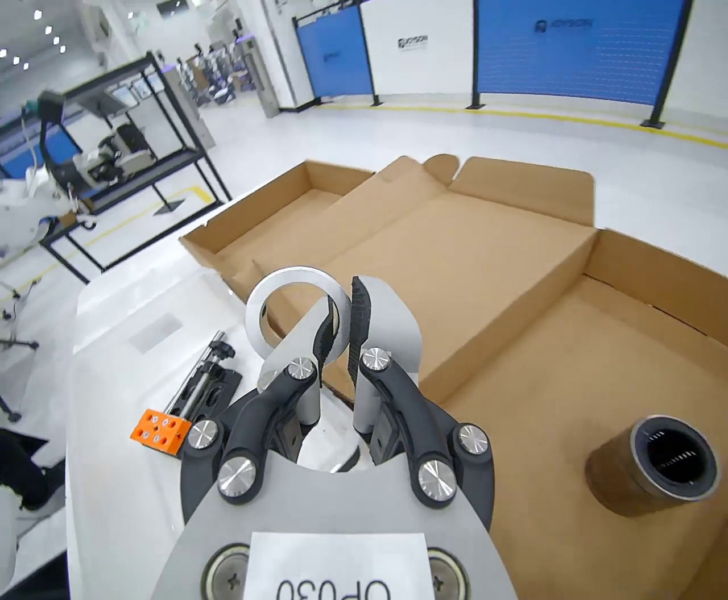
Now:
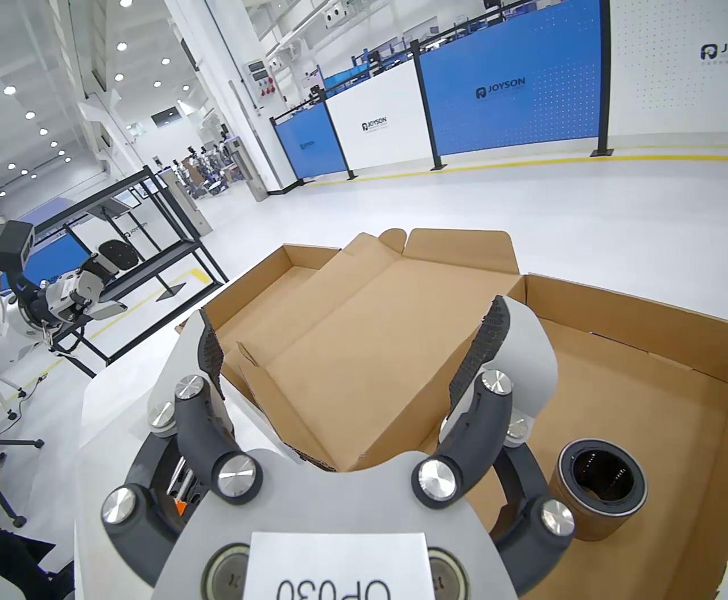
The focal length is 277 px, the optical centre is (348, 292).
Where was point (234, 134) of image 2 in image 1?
[249, 33]
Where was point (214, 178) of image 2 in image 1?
[220, 85]
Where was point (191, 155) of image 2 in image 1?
[197, 55]
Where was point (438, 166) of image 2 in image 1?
[475, 104]
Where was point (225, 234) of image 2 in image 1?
[229, 151]
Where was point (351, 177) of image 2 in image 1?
[376, 103]
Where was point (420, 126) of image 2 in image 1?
[462, 54]
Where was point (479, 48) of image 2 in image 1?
out of view
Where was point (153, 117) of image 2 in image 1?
[159, 5]
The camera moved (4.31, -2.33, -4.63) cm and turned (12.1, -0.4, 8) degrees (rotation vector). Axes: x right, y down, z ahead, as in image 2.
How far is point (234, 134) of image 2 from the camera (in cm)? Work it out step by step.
In image 1: (249, 33)
Lens distortion: too large to triangulate
Depth ≈ 449.9 cm
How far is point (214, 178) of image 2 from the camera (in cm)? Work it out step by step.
In image 1: (220, 85)
Lens distortion: too large to triangulate
Depth ≈ 531.5 cm
